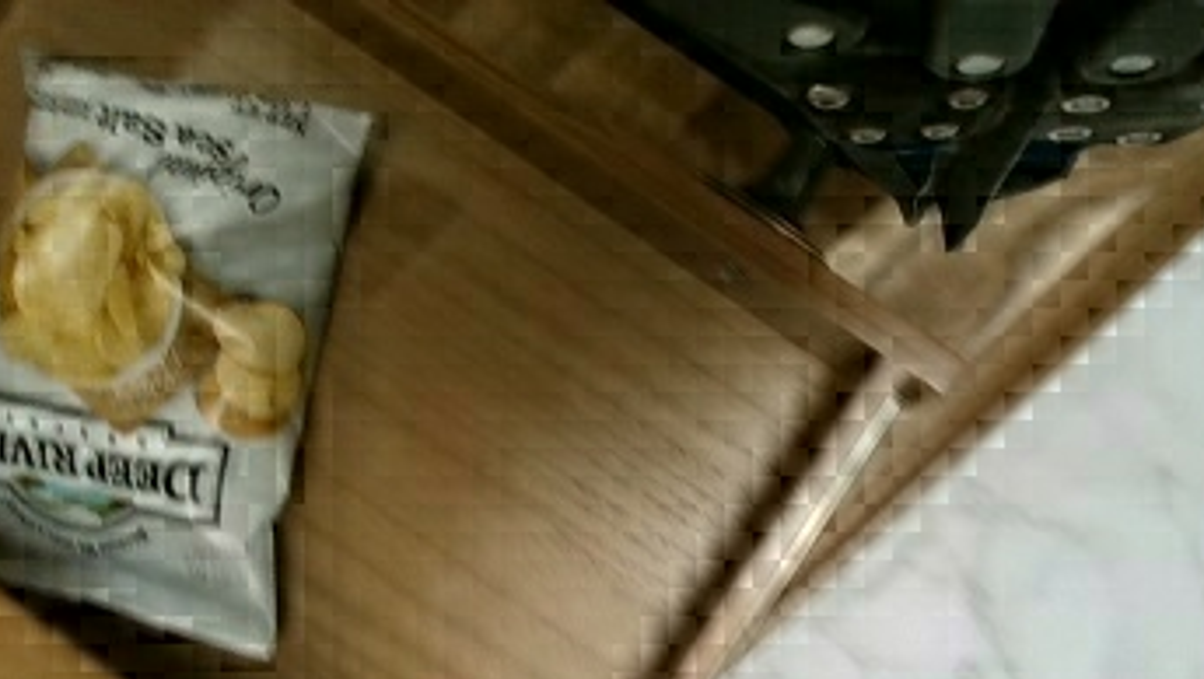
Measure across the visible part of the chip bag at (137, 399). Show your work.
True size ~ 17.1 cm
Edge pixels: (100, 599), (196, 90)
Size in the image = sqrt((196 - 100)**2 + (599 - 90)**2) = 518 px
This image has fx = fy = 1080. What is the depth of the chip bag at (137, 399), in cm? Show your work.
Depth = focal length * true size / size in the image = 1080 * 17.1 / 518 = 35.7 cm
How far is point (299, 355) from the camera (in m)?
0.37
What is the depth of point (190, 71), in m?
0.39
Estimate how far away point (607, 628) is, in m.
0.39
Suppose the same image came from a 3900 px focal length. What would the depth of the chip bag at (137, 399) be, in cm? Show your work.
Depth = focal length * true size / size in the image = 3900 * 17.1 / 518 = 128.7 cm
